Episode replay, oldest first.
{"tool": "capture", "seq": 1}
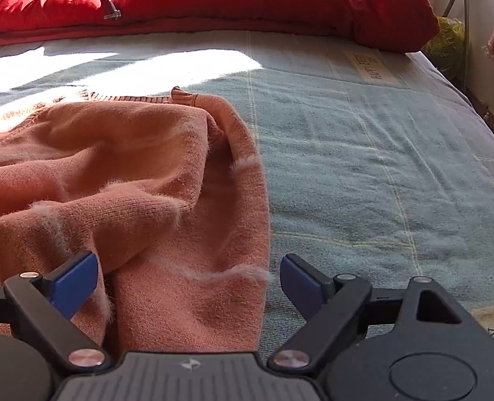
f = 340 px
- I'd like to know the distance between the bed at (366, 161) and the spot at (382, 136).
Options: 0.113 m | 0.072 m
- 0.072 m
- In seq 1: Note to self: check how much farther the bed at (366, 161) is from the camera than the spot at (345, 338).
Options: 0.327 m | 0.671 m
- 0.327 m
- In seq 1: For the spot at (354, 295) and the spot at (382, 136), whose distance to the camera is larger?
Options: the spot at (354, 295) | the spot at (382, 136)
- the spot at (382, 136)
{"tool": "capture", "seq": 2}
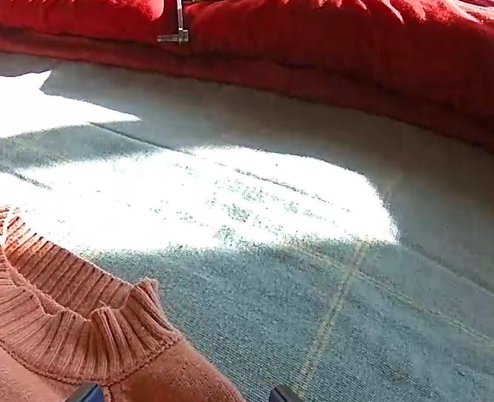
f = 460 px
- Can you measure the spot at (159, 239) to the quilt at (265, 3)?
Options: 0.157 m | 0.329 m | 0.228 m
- 0.329 m
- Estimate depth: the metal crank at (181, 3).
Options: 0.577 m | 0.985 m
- 0.577 m
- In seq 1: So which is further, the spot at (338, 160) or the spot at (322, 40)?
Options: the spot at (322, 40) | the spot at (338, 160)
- the spot at (322, 40)
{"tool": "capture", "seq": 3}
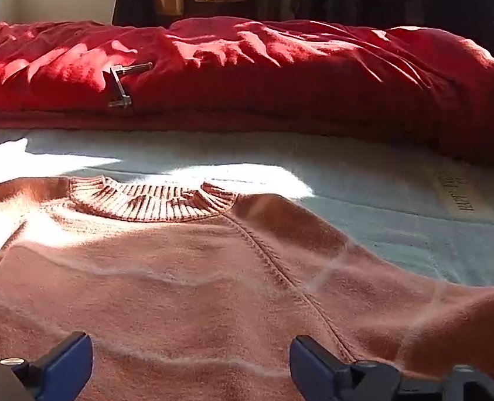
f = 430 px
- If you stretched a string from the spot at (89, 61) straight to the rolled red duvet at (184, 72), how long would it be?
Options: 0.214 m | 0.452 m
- 0.214 m
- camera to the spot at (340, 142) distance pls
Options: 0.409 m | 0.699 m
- 0.699 m
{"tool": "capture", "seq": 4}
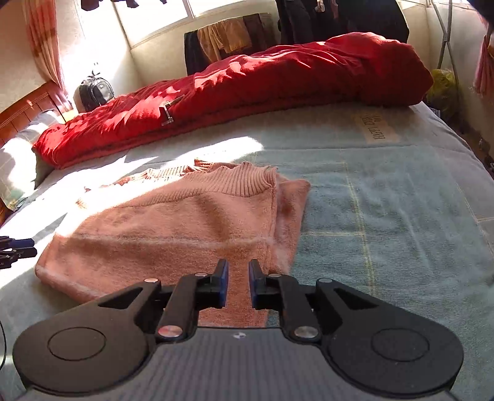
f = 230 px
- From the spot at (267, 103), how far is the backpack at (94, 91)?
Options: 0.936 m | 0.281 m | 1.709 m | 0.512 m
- 1.709 m
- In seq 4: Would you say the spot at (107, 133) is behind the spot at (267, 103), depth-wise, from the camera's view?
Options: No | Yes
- Yes
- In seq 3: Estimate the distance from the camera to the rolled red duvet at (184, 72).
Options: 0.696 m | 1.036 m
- 0.696 m
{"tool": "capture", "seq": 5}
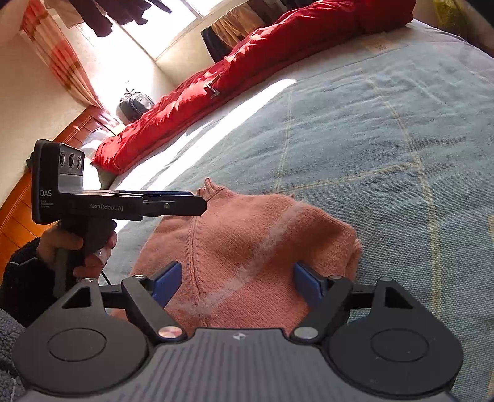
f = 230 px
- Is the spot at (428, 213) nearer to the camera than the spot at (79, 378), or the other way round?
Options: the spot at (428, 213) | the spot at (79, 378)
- the spot at (79, 378)
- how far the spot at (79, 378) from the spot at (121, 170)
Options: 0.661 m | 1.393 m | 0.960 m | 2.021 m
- 1.393 m
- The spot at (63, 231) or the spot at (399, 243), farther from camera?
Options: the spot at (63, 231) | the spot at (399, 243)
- the spot at (63, 231)
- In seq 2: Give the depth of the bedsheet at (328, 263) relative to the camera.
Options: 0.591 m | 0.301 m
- 0.301 m
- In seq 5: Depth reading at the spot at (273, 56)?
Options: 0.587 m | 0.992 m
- 0.587 m
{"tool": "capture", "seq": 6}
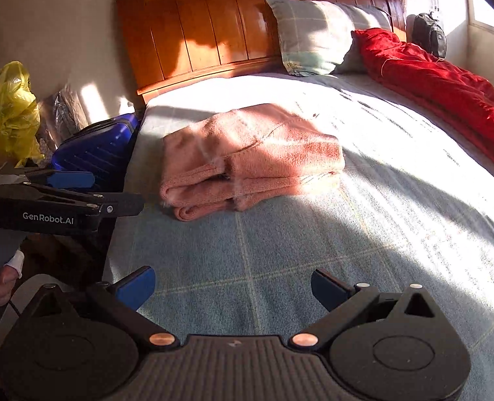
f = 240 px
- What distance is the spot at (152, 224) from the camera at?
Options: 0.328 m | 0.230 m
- 0.328 m
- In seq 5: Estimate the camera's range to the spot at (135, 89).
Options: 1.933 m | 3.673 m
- 1.933 m
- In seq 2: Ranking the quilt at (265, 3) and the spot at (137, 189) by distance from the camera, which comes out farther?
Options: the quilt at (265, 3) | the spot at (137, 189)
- the quilt at (265, 3)
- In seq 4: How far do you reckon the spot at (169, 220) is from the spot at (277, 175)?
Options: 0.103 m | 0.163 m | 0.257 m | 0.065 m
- 0.163 m
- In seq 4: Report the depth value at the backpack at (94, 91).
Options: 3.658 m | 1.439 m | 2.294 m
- 1.439 m
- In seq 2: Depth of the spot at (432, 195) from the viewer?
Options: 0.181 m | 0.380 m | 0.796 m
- 0.380 m
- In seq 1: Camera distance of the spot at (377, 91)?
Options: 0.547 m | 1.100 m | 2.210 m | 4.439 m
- 0.547 m
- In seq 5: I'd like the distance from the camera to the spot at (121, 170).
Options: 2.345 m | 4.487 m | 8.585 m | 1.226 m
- 1.226 m
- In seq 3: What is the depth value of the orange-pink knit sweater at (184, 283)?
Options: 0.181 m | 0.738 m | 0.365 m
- 0.365 m
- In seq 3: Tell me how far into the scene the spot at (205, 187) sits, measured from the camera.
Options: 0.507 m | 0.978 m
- 0.507 m
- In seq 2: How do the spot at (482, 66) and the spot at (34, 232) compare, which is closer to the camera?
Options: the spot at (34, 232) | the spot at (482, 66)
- the spot at (34, 232)
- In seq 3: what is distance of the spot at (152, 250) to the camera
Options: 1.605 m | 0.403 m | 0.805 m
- 0.403 m
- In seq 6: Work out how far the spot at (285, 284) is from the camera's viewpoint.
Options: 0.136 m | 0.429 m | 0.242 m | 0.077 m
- 0.242 m
